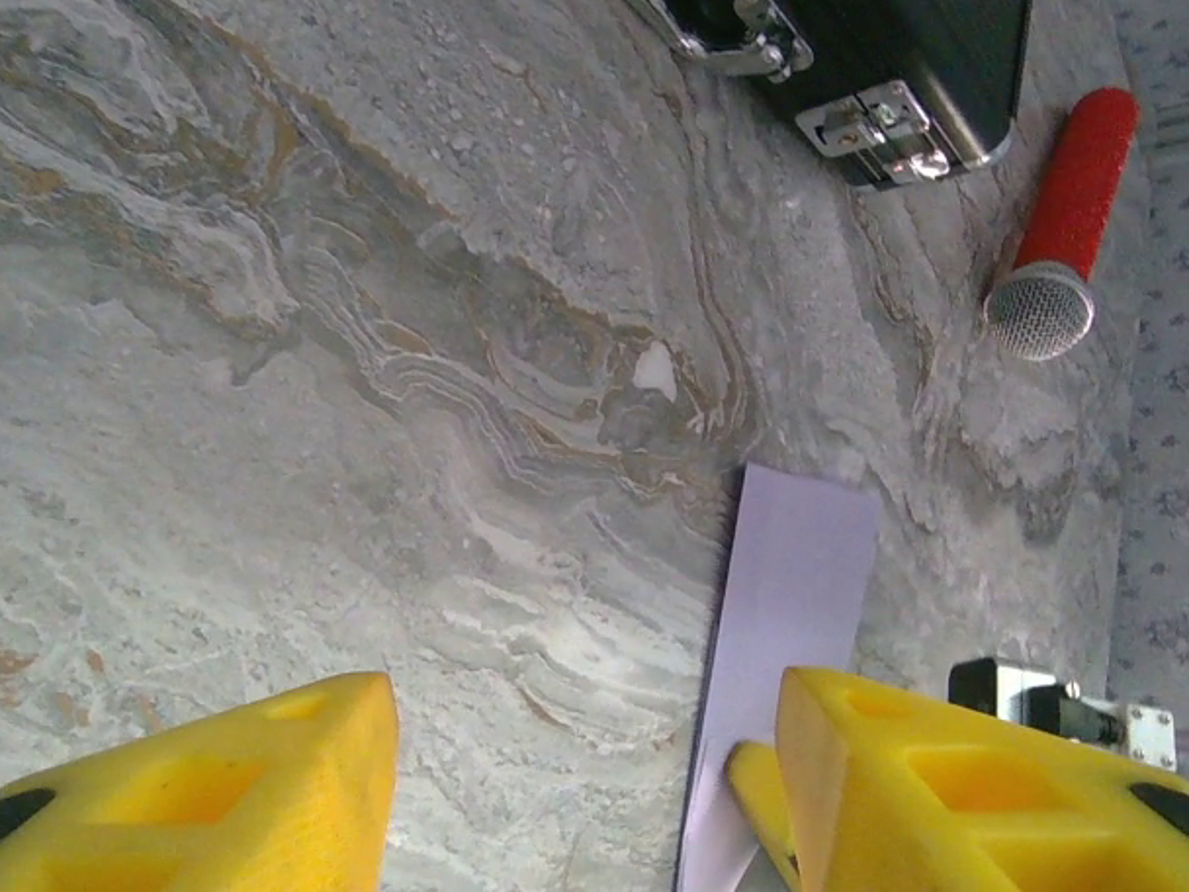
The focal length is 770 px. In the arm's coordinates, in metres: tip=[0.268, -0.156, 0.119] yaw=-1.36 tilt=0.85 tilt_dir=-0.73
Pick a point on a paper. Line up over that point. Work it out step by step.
Paper: at (804, 538)
Spot straight below the gripper: (261, 583)
Error right in the picture: about 0.222 m
Error up in the picture: about -0.010 m, ignoring height (the point only appears above the landing spot because of the viewpoint)
Picture right, in the arm's axes = (cos(yaw), sin(yaw)) = (cos(-1.36), sin(-1.36)) = (0.209, -0.978)
Picture up, in the arm's axes = (-sin(yaw), cos(yaw)) = (0.978, 0.209)
Move = error right * picture right + error up * picture up = 0.222 * (0.209, -0.978) + (-0.010) * (0.978, 0.209) = (0.037, -0.219) m
New position = tip + move = (0.268, -0.156) + (0.037, -0.219) = (0.305, -0.375) m
Length of the move = sqrt(0.037^2 + (-0.219)^2) = 0.222 m
Lined up before moving (within 0.02 m)? 0.222 >= 0.02, so no
